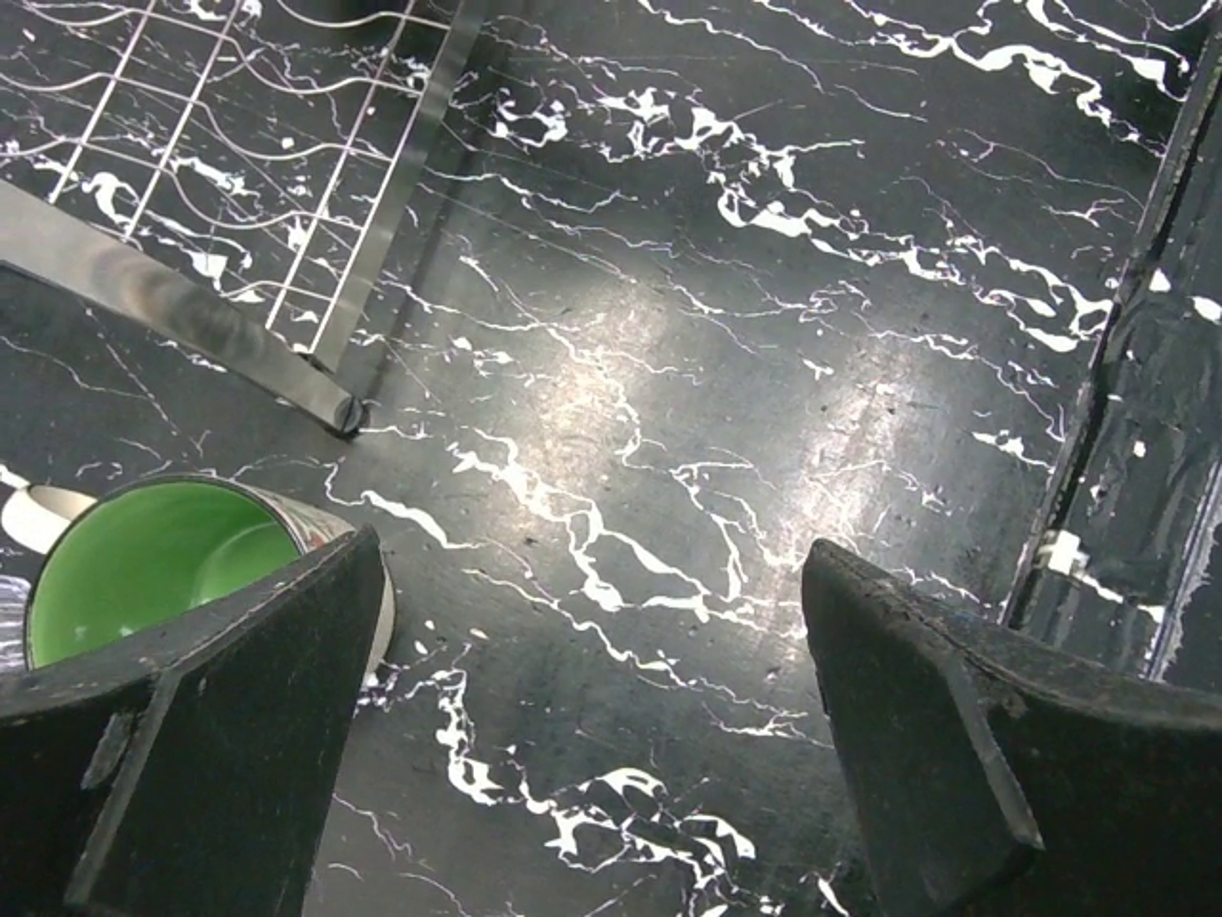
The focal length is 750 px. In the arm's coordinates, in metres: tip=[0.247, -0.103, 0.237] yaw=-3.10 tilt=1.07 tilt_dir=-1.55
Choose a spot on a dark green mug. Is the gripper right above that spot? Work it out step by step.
Dark green mug: at (144, 564)
Going straight down, the gripper lands at: (580, 593)
Error right in the picture ~ -0.181 m
Error up in the picture ~ 0.008 m
Picture right, in the arm's axes = (cos(yaw), sin(yaw)) = (cos(-3.10), sin(-3.10)) = (-0.999, -0.042)
Picture up, in the arm's axes = (-sin(yaw), cos(yaw)) = (0.042, -0.999)
Move = error right * picture right + error up * picture up = -0.181 * (-0.999, -0.042) + 0.008 * (0.042, -0.999) = (0.181, 0.000) m
Target = tip + move = (0.247, -0.103) + (0.181, 0.000) = (0.428, -0.103) m
Distance to move = sqrt(0.181**2 + 0.000**2) = 0.181 m
Lined up (within 0.02 m)? 0.181 >= 0.02, so no
